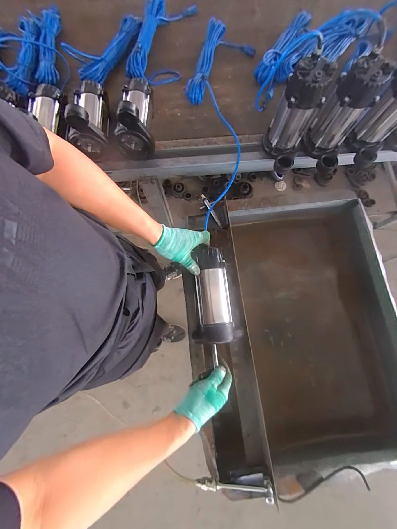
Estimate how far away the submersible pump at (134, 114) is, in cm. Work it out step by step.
Edges: (132, 78), (136, 159)
Physical span: about 25.3 cm
Apparent span = sqrt((136 - 132)^2 + (159 - 78)^2) = 81 px
Focal length: about 210 px
Depth = focal length * physical span / apparent span = 210 * 25.3 / 81 = 65.6 cm
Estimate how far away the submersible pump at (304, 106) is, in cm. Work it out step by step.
Edges: (324, 58), (274, 175)
Physical span: about 35.2 cm
Apparent span = sqrt((324 - 274)^2 + (175 - 58)^2) = 127 px
Depth = focal length * physical span / apparent span = 210 * 35.2 / 127 = 58.2 cm
